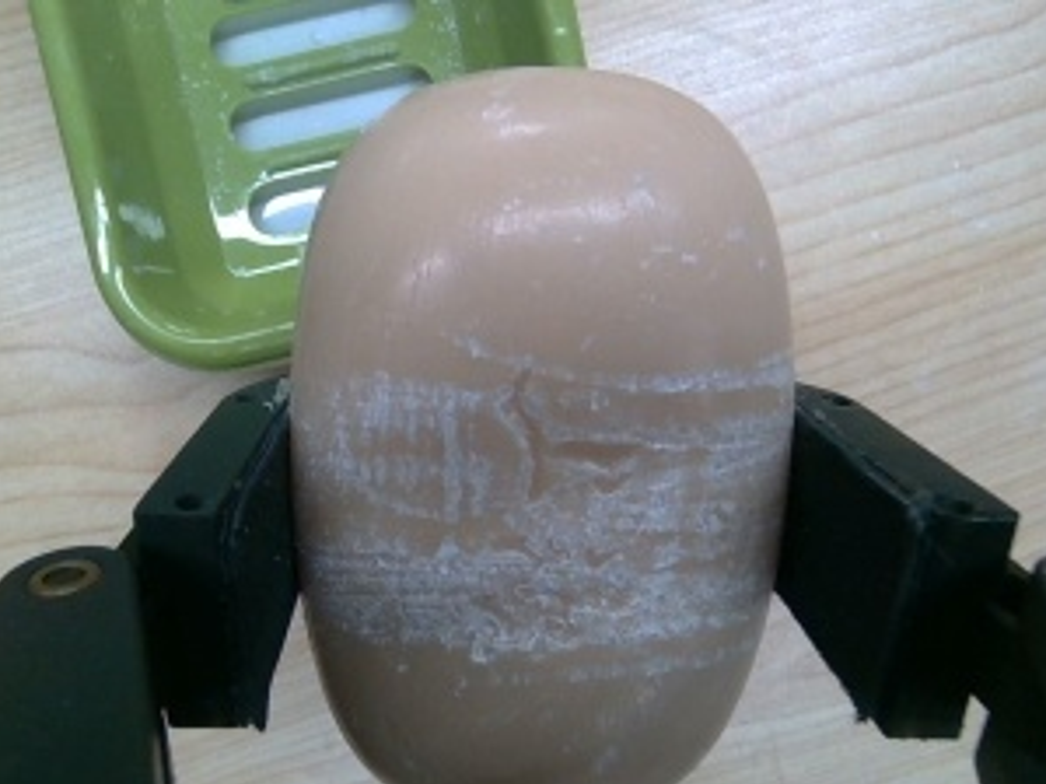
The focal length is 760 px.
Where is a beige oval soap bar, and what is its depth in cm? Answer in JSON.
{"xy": [543, 376], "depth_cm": 6.8}
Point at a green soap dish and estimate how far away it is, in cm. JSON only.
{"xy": [222, 96], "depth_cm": 16.3}
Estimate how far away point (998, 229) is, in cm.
17.2
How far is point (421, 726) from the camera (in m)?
0.076
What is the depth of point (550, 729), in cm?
7.4
